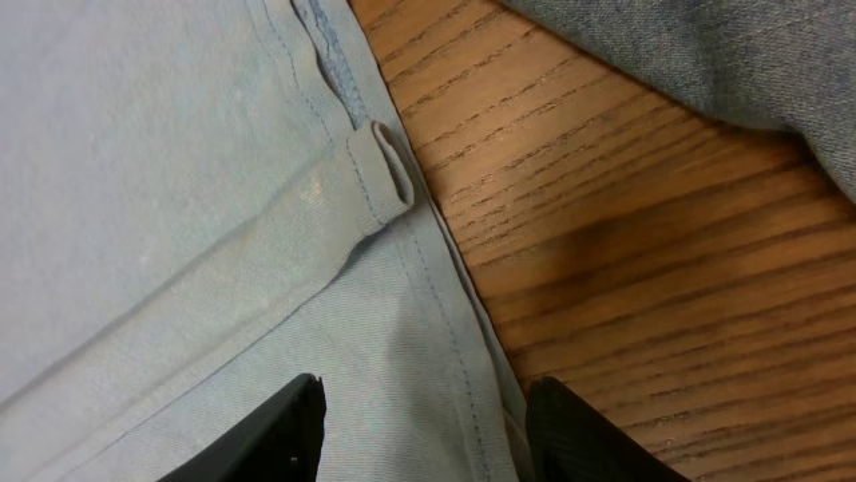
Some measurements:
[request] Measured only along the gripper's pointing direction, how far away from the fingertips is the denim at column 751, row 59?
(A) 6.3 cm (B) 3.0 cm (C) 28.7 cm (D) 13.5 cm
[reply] B
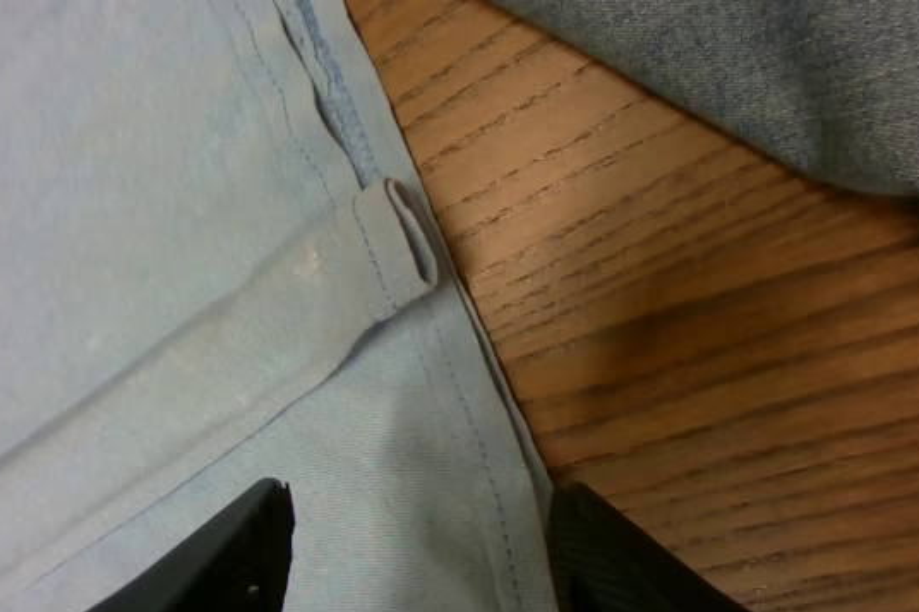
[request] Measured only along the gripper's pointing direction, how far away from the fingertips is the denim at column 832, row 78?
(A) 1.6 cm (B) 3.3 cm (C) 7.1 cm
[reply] B
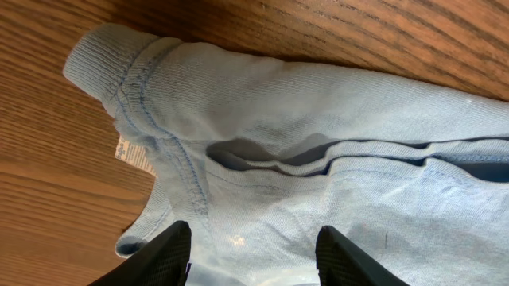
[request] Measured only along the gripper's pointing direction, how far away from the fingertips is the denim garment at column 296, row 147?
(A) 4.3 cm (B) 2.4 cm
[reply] A
